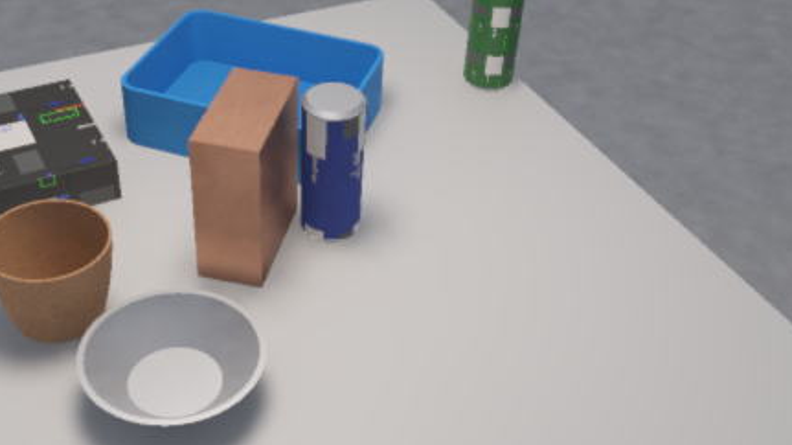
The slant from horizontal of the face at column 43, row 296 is 84 deg.
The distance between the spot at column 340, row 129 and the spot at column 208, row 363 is 21.2 cm.
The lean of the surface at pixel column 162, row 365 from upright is 90 deg.
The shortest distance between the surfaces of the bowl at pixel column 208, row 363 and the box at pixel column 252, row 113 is 5.3 cm.
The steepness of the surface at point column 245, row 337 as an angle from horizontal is 49 deg.
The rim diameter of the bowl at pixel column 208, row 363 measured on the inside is 12.6 cm.
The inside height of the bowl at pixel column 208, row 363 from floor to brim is 3.1 cm.
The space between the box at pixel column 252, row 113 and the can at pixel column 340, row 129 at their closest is 0.7 cm.
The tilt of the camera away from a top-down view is 51 deg.
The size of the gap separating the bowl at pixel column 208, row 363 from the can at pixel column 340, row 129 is 13.2 cm.
